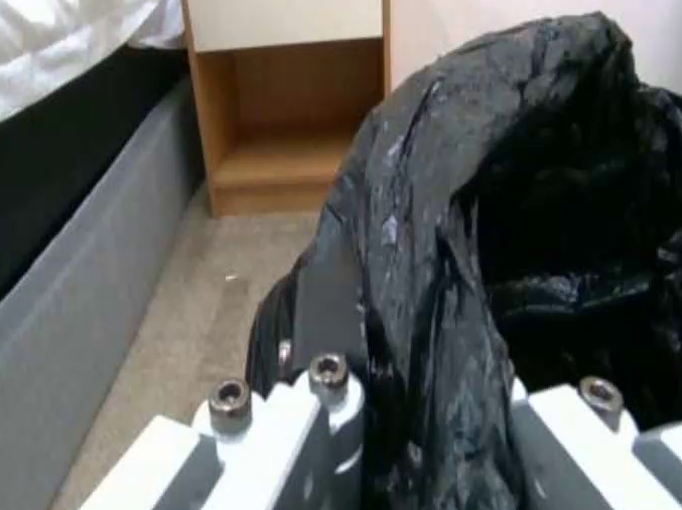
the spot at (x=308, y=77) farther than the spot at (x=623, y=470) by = 120.4 centimetres
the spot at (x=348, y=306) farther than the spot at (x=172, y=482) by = 3.1 centimetres
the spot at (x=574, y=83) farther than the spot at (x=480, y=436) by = 6.2 centimetres
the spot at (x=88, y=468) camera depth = 63.1 centimetres
